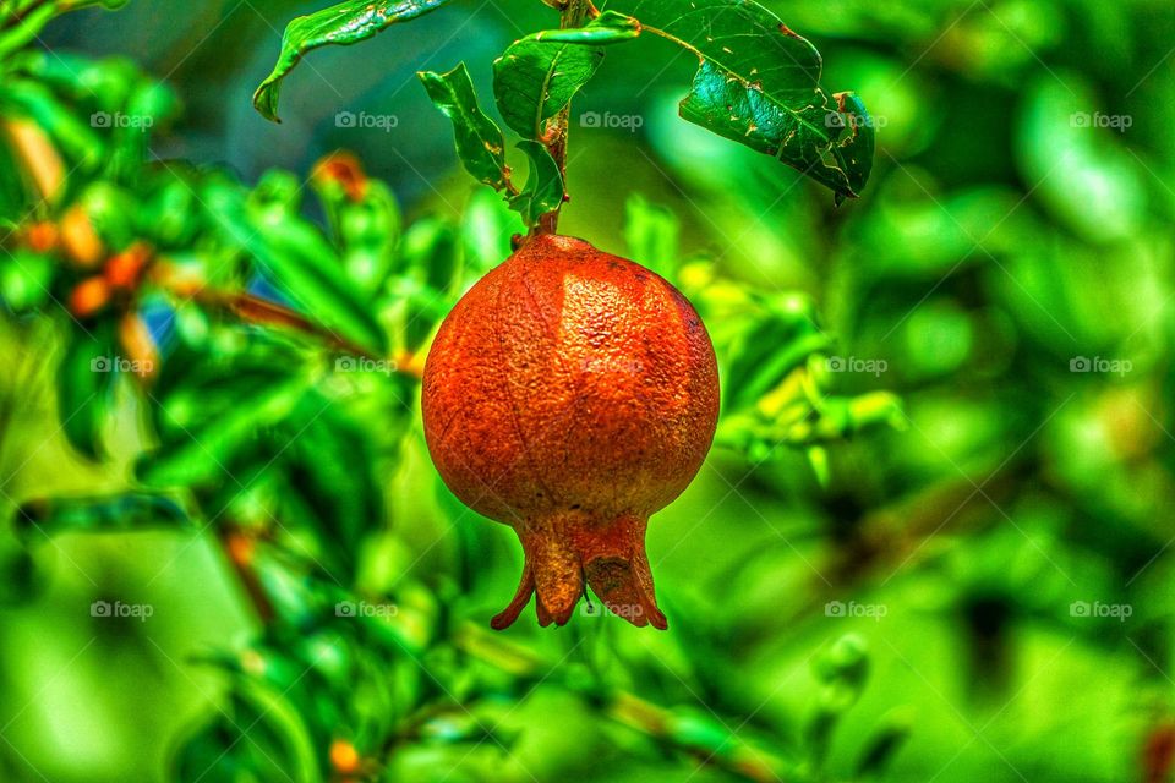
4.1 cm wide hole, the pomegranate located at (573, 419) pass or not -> no
